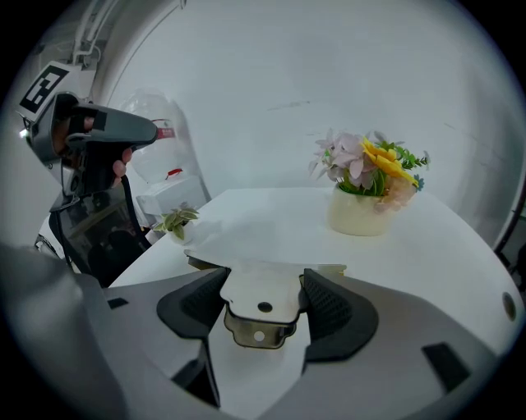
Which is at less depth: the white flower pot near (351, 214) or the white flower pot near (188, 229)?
the white flower pot near (351, 214)
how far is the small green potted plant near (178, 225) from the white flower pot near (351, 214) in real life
0.321 m
